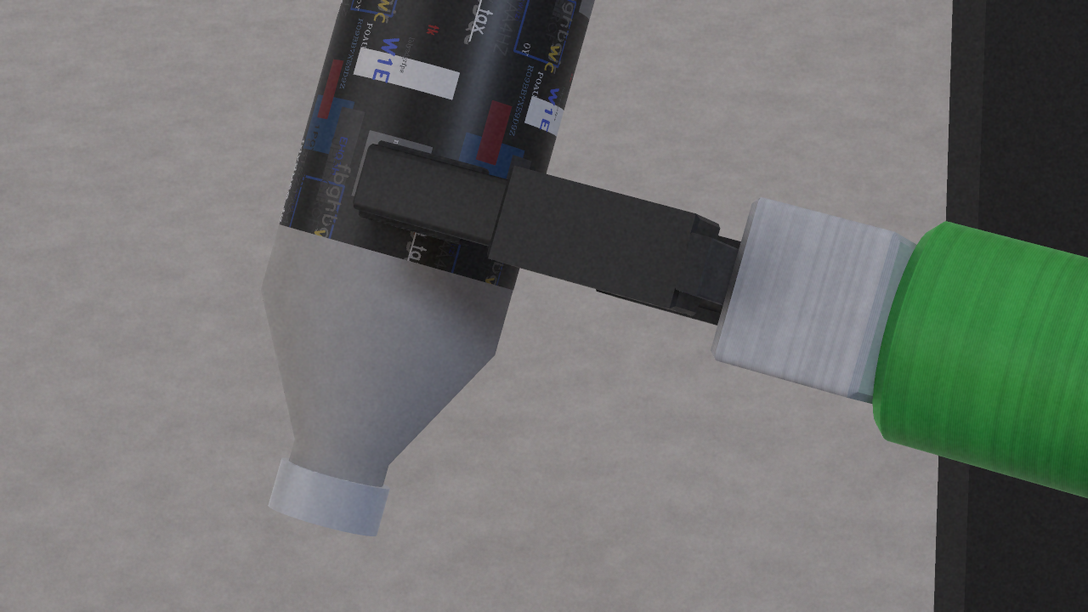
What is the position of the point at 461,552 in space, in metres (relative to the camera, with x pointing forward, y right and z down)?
(2.734, -0.084, 0.251)

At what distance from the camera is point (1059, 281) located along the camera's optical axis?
2.095ft

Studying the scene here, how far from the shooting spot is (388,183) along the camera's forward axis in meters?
0.668

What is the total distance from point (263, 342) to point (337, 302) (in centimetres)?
254.7

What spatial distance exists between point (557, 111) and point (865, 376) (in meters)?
0.119

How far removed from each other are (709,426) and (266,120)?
1186 mm

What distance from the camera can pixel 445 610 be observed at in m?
2.629

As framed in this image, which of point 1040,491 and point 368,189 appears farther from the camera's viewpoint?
point 1040,491

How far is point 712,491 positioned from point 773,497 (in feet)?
0.212

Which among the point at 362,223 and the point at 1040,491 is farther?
the point at 1040,491

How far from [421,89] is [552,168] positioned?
3.028 m

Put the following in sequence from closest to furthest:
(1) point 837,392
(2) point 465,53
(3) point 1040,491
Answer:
(1) point 837,392
(2) point 465,53
(3) point 1040,491

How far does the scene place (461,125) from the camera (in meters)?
0.682

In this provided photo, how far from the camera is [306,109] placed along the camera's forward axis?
3.958 meters

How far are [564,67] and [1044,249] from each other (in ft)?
0.442

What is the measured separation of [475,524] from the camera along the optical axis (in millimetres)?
2785

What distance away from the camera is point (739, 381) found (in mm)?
3075

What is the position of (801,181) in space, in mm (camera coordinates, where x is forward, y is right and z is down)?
(3632, 348, -169)

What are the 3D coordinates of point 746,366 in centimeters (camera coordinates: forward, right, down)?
(64.4, 4.9, 1.5)

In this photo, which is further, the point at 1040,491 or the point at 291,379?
the point at 1040,491

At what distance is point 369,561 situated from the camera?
2.723 m

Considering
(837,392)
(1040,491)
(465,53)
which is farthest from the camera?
(1040,491)

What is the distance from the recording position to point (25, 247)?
3508 millimetres
